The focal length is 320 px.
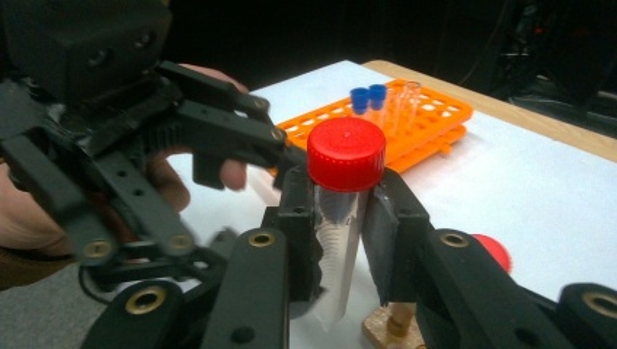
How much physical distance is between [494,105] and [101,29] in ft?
1.84

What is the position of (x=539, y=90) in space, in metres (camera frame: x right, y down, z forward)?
(1.319, -0.481, 1.782)

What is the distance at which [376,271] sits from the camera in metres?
0.09

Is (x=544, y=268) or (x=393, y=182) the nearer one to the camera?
(x=393, y=182)

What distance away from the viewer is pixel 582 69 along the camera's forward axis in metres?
1.43

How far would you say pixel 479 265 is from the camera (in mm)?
61

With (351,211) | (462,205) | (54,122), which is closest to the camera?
(351,211)

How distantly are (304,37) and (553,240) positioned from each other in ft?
4.08

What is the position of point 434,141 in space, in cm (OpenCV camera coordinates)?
(14.9, -3.9, 37.0)

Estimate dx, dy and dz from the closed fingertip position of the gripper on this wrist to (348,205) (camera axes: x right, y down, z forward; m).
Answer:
(0.001, 0.000, -0.031)

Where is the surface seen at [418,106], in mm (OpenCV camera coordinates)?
(137, -85, 389)

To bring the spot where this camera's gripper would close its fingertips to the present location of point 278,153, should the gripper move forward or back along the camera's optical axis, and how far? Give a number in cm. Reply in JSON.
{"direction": "forward", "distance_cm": 3.8}

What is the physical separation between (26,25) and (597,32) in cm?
191.7

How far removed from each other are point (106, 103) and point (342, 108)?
31.7cm

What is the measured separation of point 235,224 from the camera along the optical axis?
0.32 metres

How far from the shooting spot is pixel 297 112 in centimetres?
48.8

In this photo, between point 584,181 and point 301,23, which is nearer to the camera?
point 584,181

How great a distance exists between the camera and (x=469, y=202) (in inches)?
12.70

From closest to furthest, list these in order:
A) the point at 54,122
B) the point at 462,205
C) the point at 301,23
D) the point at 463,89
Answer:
the point at 54,122, the point at 462,205, the point at 463,89, the point at 301,23

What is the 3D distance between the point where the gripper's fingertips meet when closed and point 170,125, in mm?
74

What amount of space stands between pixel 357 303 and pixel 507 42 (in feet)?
5.98

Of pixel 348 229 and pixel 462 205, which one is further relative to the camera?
pixel 462 205

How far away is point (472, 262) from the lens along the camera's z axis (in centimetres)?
6.2

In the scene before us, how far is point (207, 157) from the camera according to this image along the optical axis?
0.15m

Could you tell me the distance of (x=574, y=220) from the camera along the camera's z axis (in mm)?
297

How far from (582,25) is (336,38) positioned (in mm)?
1145

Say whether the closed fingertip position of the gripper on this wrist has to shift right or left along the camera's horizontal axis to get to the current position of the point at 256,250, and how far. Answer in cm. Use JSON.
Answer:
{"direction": "left", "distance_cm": 2.0}
